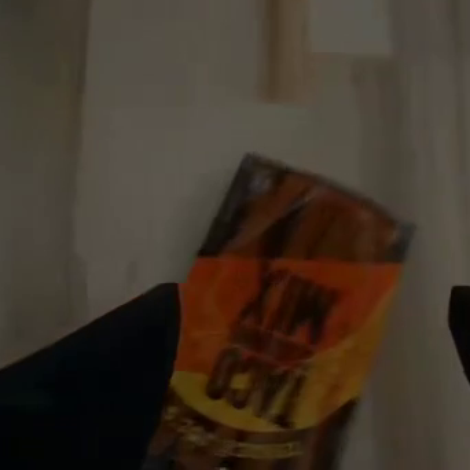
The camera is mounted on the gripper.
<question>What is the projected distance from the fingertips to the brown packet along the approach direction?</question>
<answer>4.7 cm</answer>
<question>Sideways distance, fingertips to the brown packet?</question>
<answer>left: 0.6 cm</answer>
